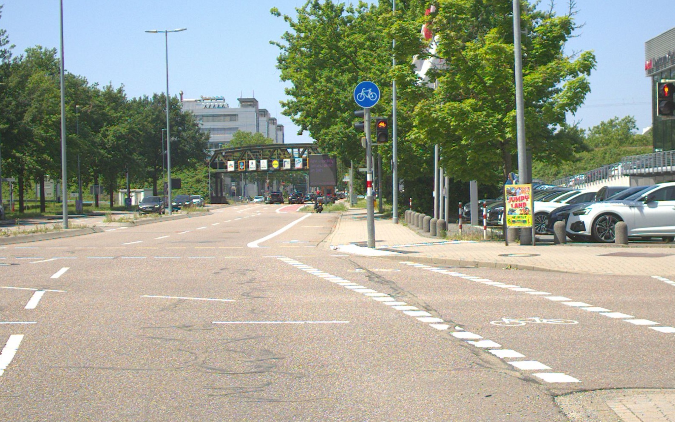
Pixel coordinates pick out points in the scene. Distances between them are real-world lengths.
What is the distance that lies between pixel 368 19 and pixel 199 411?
57.0m

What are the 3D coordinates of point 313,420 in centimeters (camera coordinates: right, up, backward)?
(-15, -129, -908)

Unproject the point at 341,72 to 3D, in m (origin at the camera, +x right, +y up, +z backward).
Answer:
(0.20, 5.98, -63.19)

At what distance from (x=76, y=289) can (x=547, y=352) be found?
9.37m

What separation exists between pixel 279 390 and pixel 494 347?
308cm

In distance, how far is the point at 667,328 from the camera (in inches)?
563

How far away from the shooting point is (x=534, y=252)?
89.4 ft

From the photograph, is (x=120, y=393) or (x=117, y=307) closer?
(x=120, y=393)

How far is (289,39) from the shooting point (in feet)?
220

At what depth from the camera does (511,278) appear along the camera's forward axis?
21433 mm

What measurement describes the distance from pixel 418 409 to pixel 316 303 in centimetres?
793

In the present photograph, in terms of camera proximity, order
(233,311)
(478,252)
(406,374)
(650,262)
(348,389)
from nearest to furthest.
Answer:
(348,389) < (406,374) < (233,311) < (650,262) < (478,252)

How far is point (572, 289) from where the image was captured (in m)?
19.3

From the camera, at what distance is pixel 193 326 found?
14851 mm

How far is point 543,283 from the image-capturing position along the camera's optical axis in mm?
20558

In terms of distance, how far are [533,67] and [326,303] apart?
1391 cm

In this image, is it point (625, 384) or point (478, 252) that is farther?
point (478, 252)

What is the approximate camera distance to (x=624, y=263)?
24.8 m

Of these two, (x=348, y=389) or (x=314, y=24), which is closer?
(x=348, y=389)

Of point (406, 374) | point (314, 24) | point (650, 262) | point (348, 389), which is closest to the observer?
point (348, 389)

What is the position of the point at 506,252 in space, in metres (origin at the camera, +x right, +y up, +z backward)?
(3.18, -0.78, -27.34)

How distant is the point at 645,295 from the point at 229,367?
318 inches

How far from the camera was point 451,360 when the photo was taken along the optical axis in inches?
470
